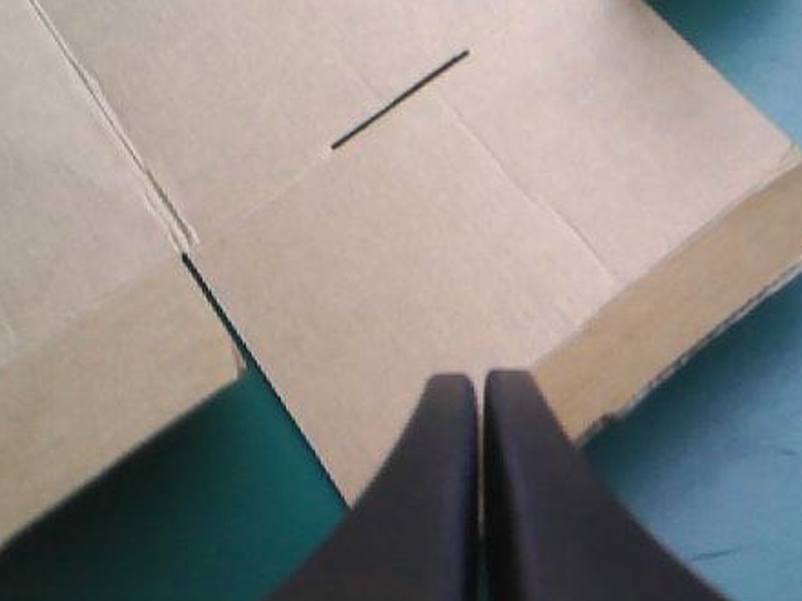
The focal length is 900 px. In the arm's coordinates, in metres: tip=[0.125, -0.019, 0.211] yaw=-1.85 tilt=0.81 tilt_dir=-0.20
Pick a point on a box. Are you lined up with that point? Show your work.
Box: at (354, 82)
Going straight down, the gripper lands at: (531, 537)
Offset right in the image ≈ -0.054 m
Offset up in the image ≈ 0.151 m
Image right, in the arm's axes = (cos(yaw), sin(yaw)) = (cos(-1.85), sin(-1.85)) = (-0.276, -0.961)
Image up, in the arm's axes = (-sin(yaw), cos(yaw)) = (0.961, -0.276)
Move = offset right × image right + offset up × image up = -0.054 × (-0.276, -0.961) + 0.151 × (0.961, -0.276) = (0.160, 0.010) m
Goal = tip + move = (0.125, -0.019) + (0.160, 0.010) = (0.285, -0.009) m
Length of the move = √(0.160² + 0.010²) = 0.160 m
Lined up (within 0.02 m)? 0.160 ≥ 0.02, so no
